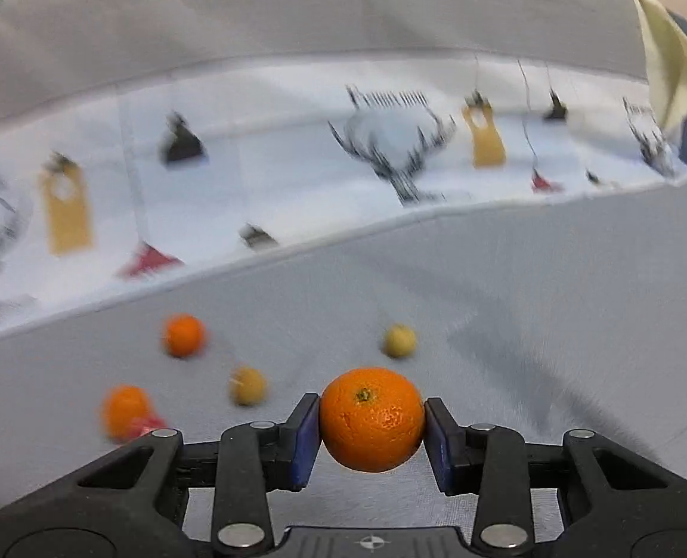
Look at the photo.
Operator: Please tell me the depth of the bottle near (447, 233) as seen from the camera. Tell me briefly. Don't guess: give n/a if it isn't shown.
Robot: n/a
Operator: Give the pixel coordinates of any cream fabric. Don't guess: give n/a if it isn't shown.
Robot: (668, 75)
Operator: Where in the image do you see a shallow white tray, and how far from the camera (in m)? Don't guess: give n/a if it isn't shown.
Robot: n/a
